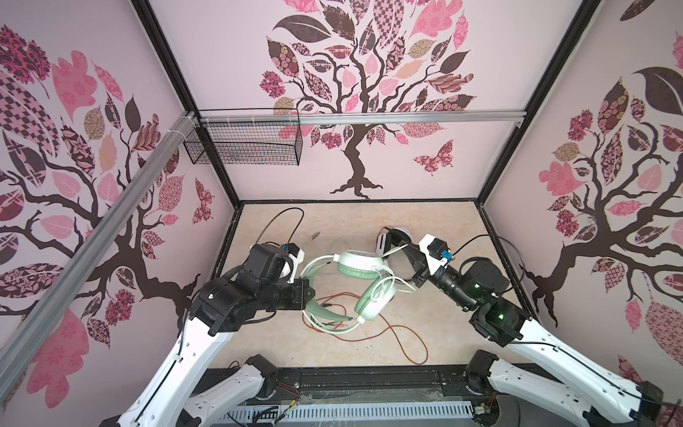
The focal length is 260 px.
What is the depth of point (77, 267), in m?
0.508
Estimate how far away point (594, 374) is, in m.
0.435
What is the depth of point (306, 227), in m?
1.155
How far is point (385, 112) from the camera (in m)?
0.948
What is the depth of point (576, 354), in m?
0.458
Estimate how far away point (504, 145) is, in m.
1.059
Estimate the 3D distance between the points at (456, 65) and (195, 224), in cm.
104.9
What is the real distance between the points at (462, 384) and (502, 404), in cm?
11.5
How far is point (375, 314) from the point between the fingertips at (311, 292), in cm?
19.7
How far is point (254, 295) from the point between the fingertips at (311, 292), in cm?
22.0
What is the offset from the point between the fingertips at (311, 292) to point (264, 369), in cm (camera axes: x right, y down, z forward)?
-11.8, 19.4, -0.3
